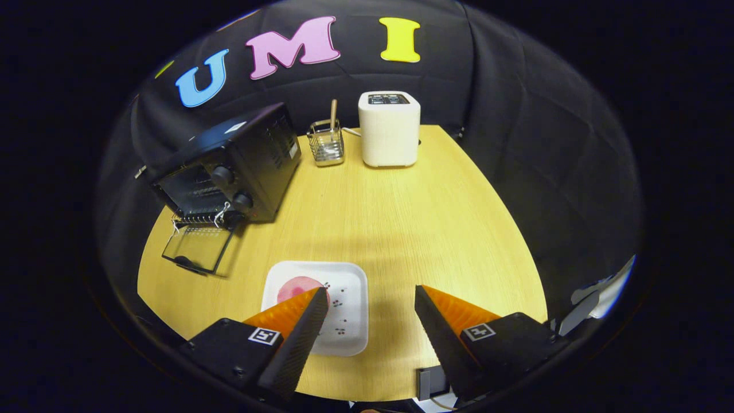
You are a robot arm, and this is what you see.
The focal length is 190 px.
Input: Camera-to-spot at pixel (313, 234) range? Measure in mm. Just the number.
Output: 310
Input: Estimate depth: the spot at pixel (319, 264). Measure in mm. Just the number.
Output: 261
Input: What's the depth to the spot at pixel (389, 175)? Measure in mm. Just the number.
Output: 400
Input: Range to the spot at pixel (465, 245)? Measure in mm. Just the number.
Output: 275
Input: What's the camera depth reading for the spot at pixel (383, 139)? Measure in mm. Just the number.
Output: 361
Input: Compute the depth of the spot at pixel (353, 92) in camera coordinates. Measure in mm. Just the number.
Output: 606
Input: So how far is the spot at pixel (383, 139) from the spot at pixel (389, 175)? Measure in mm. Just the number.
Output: 91
